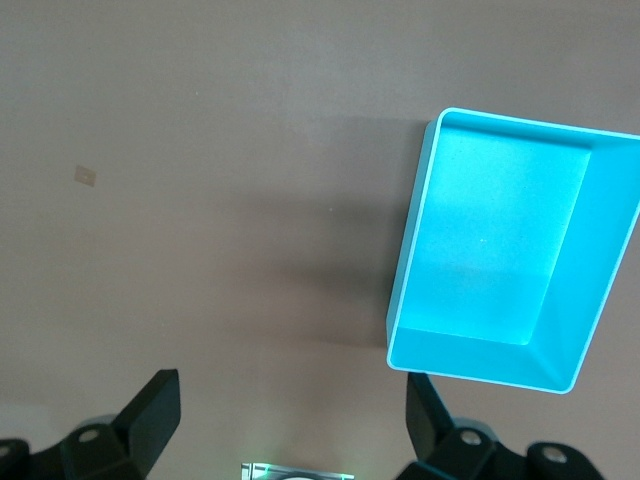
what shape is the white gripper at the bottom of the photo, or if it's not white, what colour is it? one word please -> black
Looking at this photo, what's the depth of the bin seen at (500, 230)? -> The camera is 54 cm from the bin seen at (500, 230).
What depth does the camera see pixel (268, 288) at? -> Its depth is about 58 cm.
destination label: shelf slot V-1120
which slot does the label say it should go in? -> slot V-1120
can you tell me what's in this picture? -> an empty bright blue bin sits on a plain greyish surface, with black gripper fingers and a partly visible shiny object at the bottom edge.
Could you work out the distance between pixel (15, 235) and the bin seen at (500, 230)? -> Around 71 cm, point to point.
depth of pixel (15, 235) -> The camera is 58 cm from pixel (15, 235).
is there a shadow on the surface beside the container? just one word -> yes
